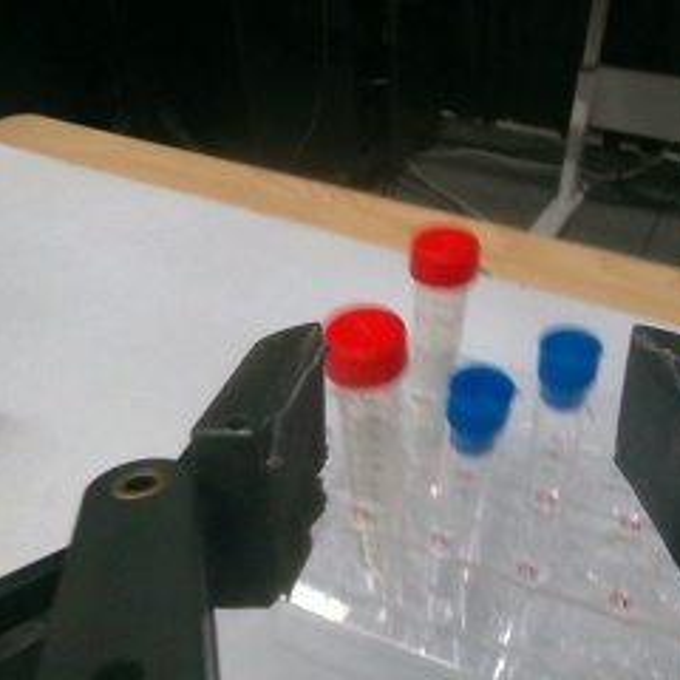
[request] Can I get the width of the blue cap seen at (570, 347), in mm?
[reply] 14 mm
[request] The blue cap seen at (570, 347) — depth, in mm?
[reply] 160 mm
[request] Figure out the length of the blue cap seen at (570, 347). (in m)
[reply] 0.021 m
